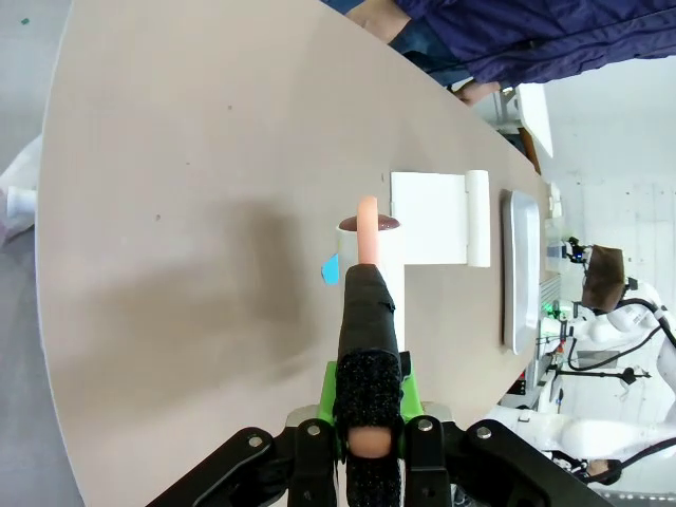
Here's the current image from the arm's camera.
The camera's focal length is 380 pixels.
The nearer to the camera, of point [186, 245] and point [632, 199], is point [186, 245].
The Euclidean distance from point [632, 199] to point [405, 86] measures 3979 millimeters.
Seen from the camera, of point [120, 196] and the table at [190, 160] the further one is the table at [190, 160].
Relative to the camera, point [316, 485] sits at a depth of 78 millimeters.
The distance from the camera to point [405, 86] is 449 millimeters.
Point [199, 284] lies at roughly 243 millimeters from the camera.
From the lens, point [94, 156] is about 185 millimeters away.
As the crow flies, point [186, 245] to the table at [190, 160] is 57 millimeters.
